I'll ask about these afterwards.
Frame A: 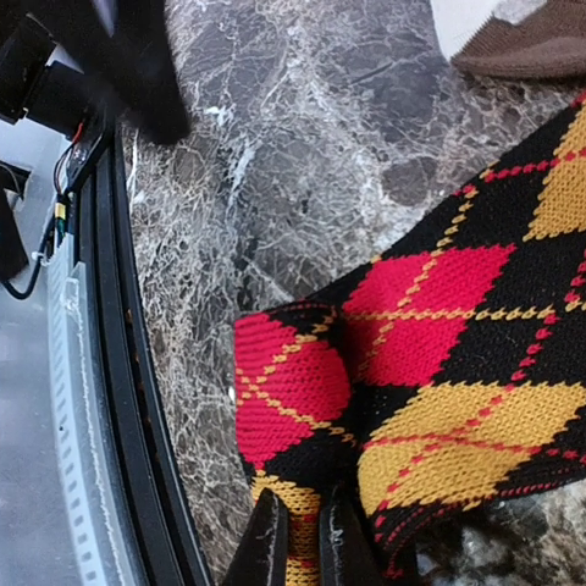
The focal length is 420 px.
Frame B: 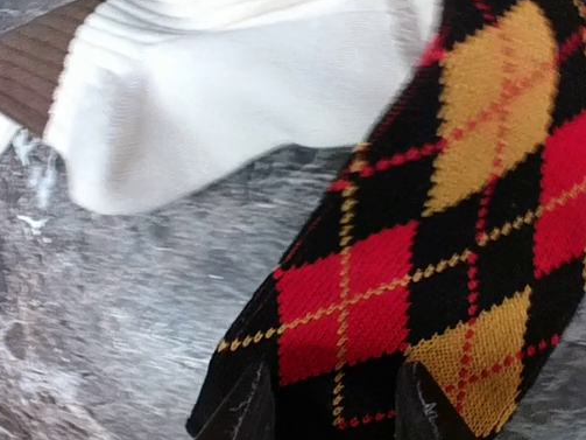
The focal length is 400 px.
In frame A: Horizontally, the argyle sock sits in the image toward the right.
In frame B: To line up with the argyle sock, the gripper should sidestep right.
